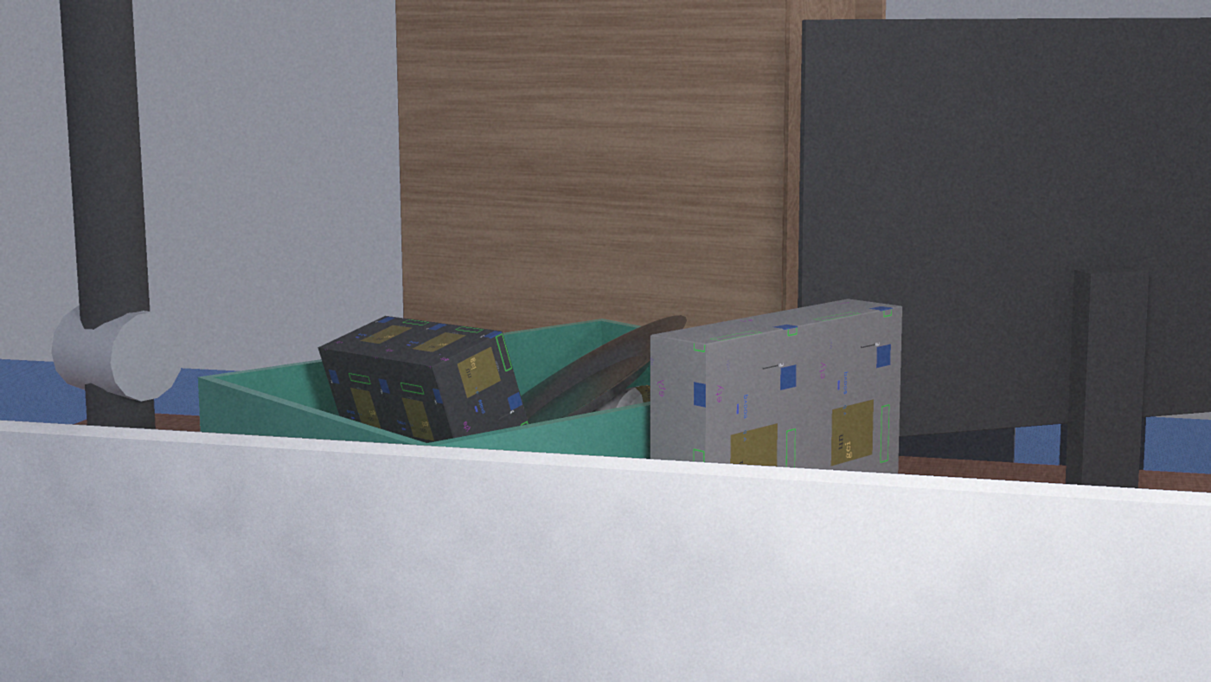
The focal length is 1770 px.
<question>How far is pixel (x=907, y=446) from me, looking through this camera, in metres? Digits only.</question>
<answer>2.70</answer>
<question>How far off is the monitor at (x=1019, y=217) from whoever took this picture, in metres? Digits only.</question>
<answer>1.45</answer>
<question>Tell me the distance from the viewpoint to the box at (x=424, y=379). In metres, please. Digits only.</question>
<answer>1.23</answer>
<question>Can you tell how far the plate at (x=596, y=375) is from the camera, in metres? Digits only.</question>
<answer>1.44</answer>
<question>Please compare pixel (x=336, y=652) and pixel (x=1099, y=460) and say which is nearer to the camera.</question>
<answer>pixel (x=336, y=652)</answer>
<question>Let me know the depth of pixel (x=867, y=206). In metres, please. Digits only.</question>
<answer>1.41</answer>
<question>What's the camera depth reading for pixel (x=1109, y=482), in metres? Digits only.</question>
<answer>1.49</answer>
